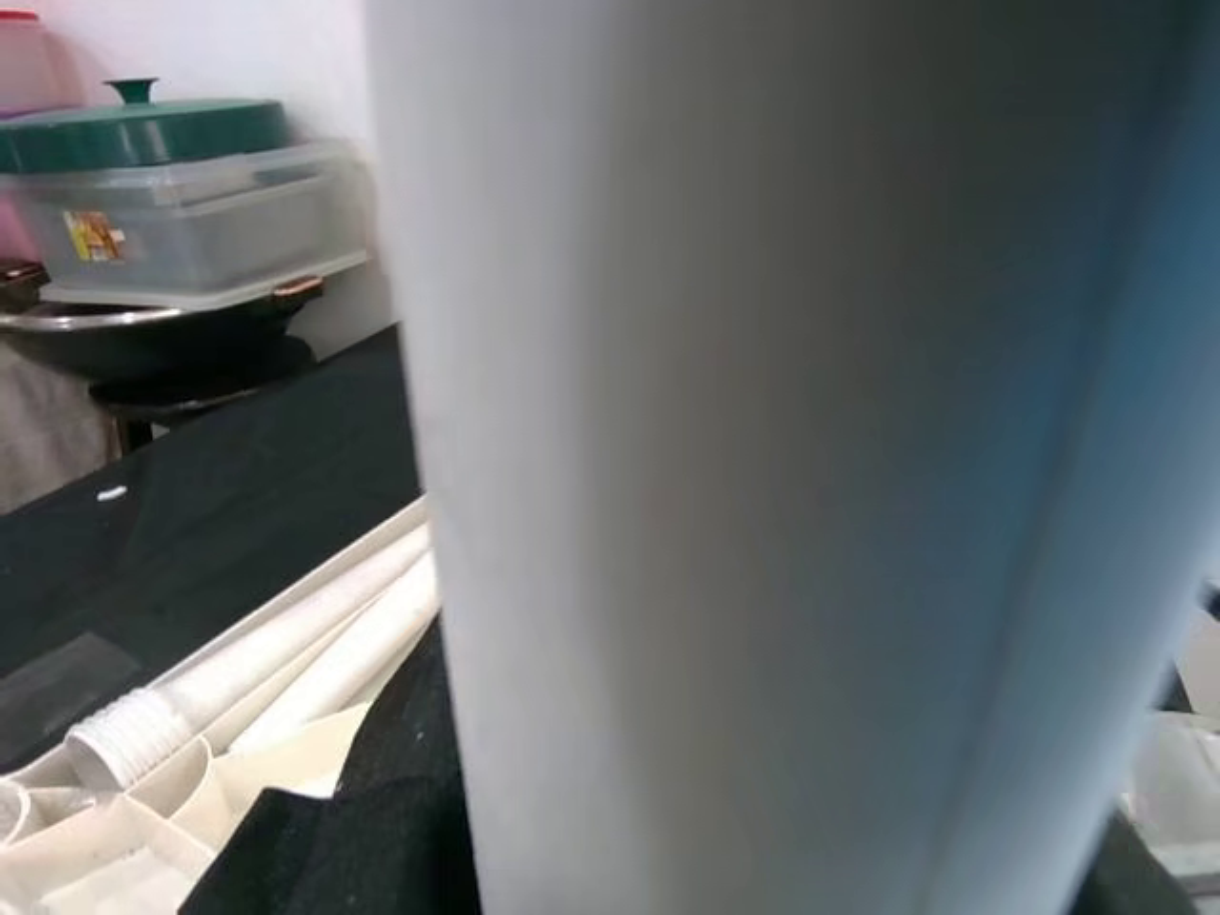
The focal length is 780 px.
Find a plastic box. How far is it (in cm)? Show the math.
Position in the image: (235, 220)
Edge pixels: (182, 165), (197, 292)
Span in pixels = √((197 − 182)² + (292 − 165)²) = 128 px
True span ≈ 10.1 cm
Depth = focal length × true span / span in pixels = 780 × 10.1 / 128 = 61.5 cm
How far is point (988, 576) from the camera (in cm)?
5.2
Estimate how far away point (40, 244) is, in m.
0.688
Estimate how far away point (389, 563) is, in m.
0.487
